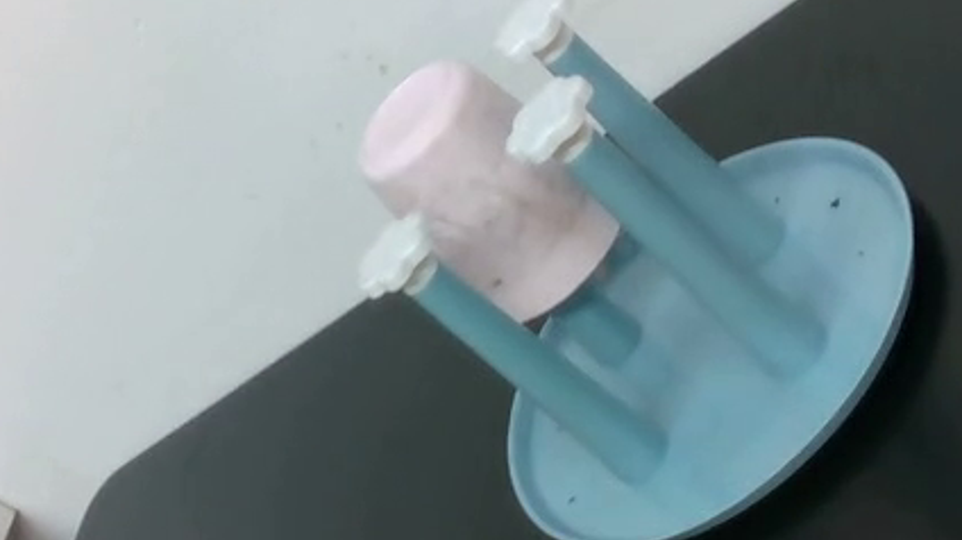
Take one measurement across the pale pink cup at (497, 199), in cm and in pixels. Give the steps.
True span ≈ 9.8 cm
Edge pixels: (391, 93), (581, 282)
Span in the image = √((581 - 391)² + (282 - 93)²) = 268 px
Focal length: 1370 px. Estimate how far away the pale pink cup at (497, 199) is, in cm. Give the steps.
Depth = focal length · true span / span in the image = 1370 · 9.8 / 268 = 50.1 cm
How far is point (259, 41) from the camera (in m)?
0.718
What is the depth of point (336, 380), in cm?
77.0
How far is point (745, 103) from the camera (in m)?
0.622
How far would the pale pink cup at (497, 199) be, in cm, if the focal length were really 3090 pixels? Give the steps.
Depth = focal length · true span / span in the image = 3090 · 9.8 / 268 = 113.0 cm
